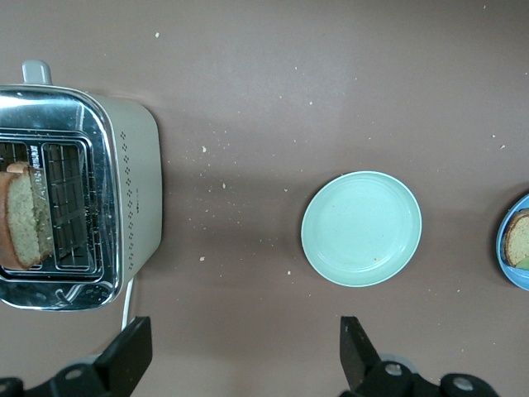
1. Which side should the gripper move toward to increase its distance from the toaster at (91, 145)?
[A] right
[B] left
A
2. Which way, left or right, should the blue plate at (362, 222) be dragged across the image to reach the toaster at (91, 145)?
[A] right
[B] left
B
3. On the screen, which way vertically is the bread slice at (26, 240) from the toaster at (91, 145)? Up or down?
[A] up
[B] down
B
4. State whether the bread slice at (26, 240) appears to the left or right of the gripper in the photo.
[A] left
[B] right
A
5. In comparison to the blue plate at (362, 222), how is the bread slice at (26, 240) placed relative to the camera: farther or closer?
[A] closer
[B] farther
A
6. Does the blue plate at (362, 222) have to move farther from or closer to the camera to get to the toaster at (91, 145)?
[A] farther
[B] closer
B
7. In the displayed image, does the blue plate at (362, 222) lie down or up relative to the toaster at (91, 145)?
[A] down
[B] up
A
